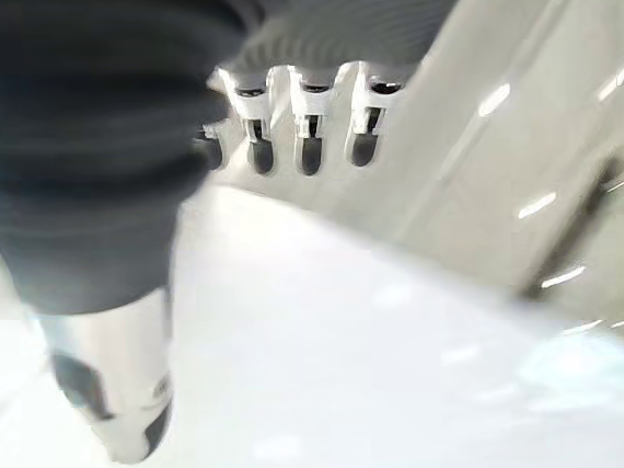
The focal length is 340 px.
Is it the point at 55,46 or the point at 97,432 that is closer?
the point at 55,46

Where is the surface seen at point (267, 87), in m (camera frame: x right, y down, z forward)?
(-0.022, -0.070, 0.168)

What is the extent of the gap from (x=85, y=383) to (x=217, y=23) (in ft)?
0.247

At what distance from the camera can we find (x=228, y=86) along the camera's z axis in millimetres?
161

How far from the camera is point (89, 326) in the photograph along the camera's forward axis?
0.063m

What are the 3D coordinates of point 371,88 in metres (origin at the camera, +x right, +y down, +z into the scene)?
(0.024, -0.059, 0.147)

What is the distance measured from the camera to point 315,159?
196 mm

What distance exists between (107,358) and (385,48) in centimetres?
11.3

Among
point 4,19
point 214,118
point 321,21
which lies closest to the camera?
point 4,19

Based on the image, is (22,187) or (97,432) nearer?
(22,187)

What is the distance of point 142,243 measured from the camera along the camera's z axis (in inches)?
2.32

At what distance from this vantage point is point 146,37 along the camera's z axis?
47mm

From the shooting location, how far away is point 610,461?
11.32 inches

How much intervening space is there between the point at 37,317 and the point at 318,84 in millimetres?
129

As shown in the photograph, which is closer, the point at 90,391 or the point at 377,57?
the point at 90,391

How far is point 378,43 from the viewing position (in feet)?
0.359

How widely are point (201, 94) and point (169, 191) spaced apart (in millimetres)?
17

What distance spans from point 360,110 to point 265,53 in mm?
74

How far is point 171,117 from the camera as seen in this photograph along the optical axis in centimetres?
5.3

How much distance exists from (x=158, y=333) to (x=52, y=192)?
0.130 feet

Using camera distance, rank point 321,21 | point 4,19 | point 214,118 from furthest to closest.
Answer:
point 321,21 > point 214,118 > point 4,19

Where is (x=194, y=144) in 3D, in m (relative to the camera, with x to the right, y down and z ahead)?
(-0.021, -0.016, 0.061)

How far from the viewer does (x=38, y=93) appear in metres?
0.041
